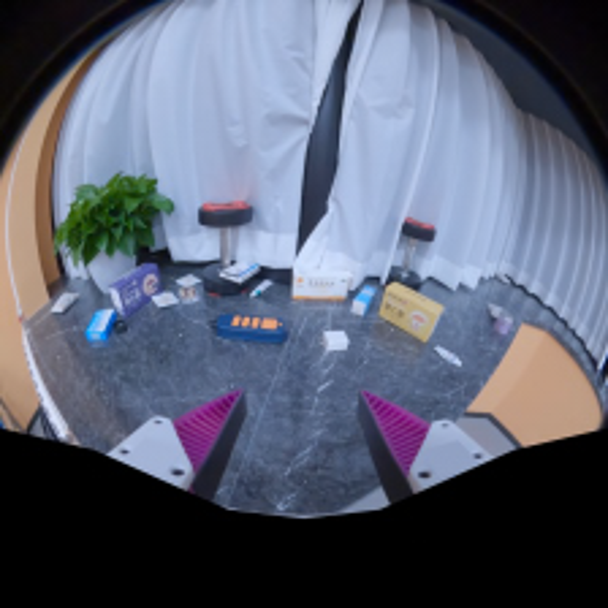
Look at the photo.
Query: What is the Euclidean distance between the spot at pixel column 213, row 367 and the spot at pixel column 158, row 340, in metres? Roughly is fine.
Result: roughly 0.17 m
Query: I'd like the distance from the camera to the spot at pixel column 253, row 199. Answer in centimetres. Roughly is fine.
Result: That's 64 cm.
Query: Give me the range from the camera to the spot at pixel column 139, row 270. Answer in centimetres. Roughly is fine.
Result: Depth: 59 cm.
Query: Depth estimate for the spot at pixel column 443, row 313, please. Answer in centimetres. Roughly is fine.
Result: Approximately 76 cm.
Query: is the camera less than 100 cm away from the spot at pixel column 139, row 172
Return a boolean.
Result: true
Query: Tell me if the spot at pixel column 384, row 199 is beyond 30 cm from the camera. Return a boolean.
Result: true
